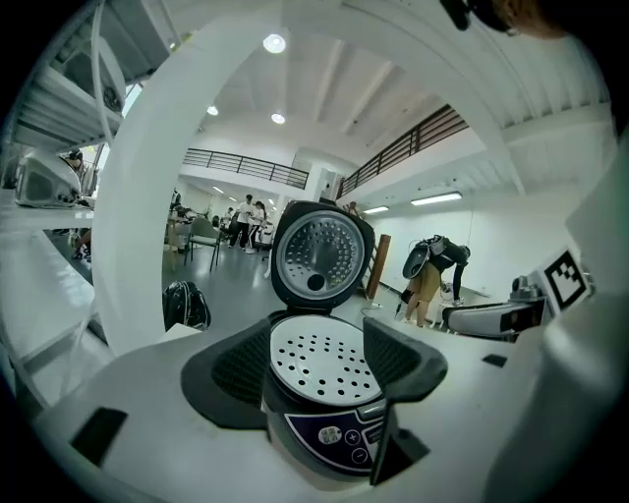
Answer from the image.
Need depth of the spot at (288, 113) from the camera. I need it in cm. Format: JSON
Answer: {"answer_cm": 450}
More than 70 centimetres between the camera and the spot at (244, 320)? Format: JSON
Answer: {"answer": true}
What's the range from the camera to the spot at (324, 282), in cm? Format: JSON
Answer: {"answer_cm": 38}
If you stretched a string from the spot at (276, 126) straight to the spot at (414, 186), how long would it be, in cm? Format: JSON
Answer: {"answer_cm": 542}
Between the spot at (305, 327) and the spot at (276, 126), which is at greater depth? Format: JSON
Answer: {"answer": "spot at (276, 126)"}
